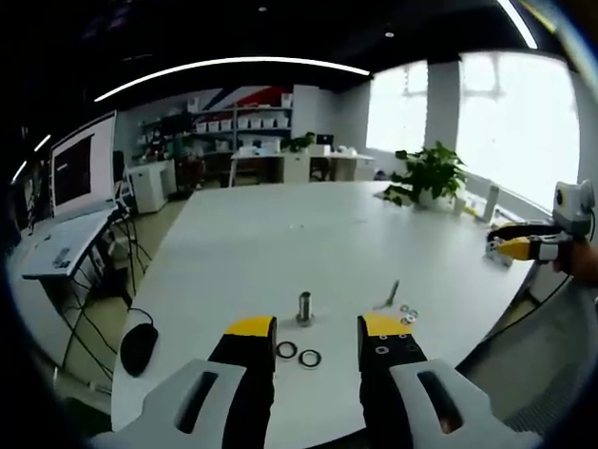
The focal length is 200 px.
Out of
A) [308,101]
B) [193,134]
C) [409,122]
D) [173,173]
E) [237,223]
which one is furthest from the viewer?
[308,101]

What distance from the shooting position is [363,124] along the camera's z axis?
401.5 cm

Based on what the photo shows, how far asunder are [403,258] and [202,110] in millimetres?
5571

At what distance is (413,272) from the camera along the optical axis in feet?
1.432

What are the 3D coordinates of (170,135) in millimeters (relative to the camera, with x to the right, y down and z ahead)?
(-2659, -1811, 3216)

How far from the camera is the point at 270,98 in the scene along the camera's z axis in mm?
4598

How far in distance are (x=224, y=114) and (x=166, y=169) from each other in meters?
2.340

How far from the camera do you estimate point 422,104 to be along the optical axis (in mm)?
2440

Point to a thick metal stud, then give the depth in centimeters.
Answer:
[304,306], 29.9 centimeters

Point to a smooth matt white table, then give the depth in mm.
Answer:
(283,244), 564 mm

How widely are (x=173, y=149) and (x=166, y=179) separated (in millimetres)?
644

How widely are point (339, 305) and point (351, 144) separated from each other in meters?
4.885

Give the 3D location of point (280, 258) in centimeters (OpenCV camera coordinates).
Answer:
(-4.6, 8.4, 50.0)

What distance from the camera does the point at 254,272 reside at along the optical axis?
444 mm

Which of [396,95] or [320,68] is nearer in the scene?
[396,95]

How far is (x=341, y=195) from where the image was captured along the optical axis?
1016 mm

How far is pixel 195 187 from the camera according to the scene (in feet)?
12.223

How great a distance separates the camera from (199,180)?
3.848 metres

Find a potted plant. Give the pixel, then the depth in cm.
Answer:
[427,178], 79.1 cm

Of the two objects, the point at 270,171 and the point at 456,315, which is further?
the point at 270,171
